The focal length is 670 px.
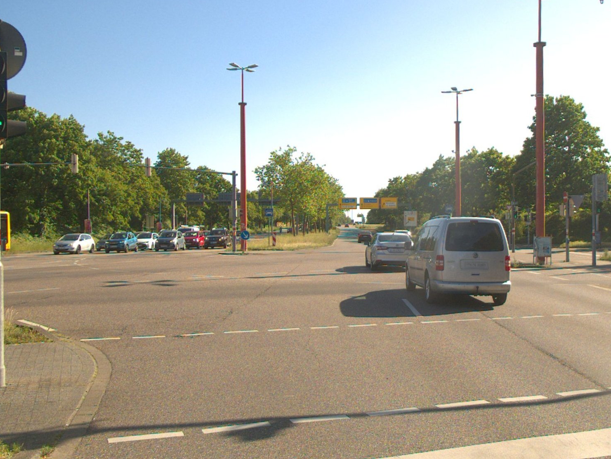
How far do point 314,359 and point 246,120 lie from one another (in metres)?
41.3

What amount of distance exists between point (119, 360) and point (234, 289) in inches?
366

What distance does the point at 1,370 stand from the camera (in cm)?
678

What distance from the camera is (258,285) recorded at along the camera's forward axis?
1894cm

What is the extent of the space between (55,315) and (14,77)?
651 cm

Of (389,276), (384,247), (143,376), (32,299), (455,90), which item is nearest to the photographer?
(143,376)

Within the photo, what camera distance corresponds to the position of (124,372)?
299 inches

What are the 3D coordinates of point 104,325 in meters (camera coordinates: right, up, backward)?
(-3.36, -1.53, -11.36)

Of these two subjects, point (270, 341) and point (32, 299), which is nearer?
point (270, 341)

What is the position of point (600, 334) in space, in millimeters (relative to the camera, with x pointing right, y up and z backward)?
(4576, -1562, -10117)

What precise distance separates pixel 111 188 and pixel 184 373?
7391 centimetres

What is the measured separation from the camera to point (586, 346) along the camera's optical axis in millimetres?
9181

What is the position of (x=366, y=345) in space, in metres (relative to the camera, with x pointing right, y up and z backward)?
(0.84, -1.52, -9.20)

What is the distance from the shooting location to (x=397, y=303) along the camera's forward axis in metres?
14.3

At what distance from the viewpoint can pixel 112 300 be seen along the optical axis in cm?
1494

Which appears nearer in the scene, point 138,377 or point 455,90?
point 138,377

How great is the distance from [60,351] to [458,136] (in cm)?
4886

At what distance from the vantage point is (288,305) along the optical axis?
13.8 meters

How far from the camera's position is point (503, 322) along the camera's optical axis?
11432 millimetres

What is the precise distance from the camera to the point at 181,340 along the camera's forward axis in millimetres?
9727

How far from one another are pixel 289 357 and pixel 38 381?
2.89 meters

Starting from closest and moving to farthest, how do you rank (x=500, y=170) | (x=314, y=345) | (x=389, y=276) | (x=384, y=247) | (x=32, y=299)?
(x=314, y=345) → (x=32, y=299) → (x=389, y=276) → (x=384, y=247) → (x=500, y=170)

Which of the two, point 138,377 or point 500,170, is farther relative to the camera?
point 500,170
